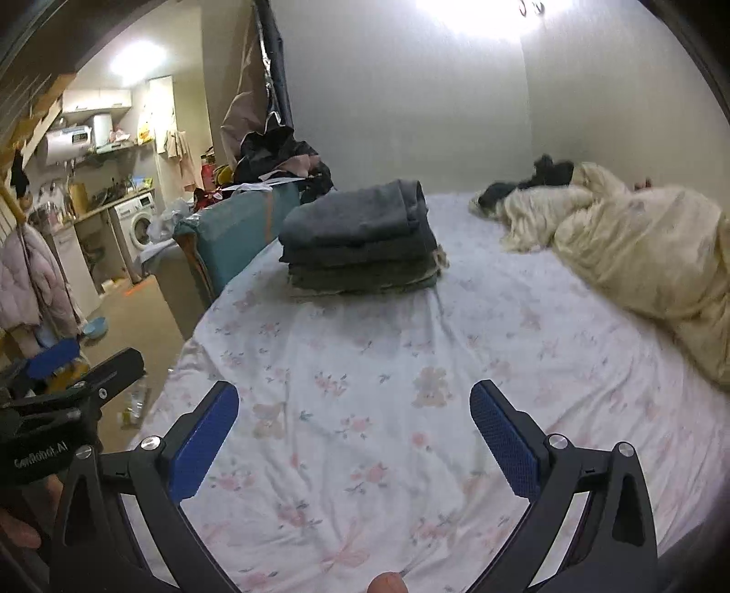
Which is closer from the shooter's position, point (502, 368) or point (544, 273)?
point (502, 368)

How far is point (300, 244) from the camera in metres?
0.54

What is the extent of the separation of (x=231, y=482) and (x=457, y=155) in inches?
71.50

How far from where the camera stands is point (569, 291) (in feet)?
1.69

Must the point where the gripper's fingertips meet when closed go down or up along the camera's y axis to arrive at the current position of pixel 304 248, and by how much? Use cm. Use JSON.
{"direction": "up", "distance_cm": 14.6}

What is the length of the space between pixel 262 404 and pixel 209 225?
16.78 inches

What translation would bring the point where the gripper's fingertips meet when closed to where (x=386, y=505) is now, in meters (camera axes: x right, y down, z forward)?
(0.032, 0.167, 0.101)

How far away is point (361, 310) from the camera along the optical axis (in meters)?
0.56

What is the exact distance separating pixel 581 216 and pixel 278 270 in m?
0.90

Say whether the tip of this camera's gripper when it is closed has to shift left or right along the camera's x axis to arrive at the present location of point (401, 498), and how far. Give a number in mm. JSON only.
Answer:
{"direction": "right", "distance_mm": 47}

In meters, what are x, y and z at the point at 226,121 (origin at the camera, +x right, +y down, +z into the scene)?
(-0.634, -0.911, 1.075)

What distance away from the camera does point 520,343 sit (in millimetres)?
407

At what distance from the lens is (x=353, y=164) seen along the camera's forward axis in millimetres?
1547

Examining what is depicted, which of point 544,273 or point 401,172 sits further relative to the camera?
point 401,172

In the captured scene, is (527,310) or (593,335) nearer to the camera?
(593,335)

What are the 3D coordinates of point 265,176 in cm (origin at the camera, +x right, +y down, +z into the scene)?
(-36.7, -53.2, 104.5)

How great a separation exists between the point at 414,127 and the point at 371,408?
1.61m

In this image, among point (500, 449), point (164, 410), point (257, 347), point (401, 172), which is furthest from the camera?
point (401, 172)

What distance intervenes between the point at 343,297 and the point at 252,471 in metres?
0.40

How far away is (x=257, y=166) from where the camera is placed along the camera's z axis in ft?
3.34

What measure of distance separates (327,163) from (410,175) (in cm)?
50.8

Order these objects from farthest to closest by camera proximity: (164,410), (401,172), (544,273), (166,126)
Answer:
(166,126)
(401,172)
(544,273)
(164,410)

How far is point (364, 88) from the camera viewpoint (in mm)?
1295

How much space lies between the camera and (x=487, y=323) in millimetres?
467

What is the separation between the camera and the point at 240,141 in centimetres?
109.9

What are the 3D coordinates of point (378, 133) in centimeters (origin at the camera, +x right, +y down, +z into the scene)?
(14.7, -100.9, 143.9)

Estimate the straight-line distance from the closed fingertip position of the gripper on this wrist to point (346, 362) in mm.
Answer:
312
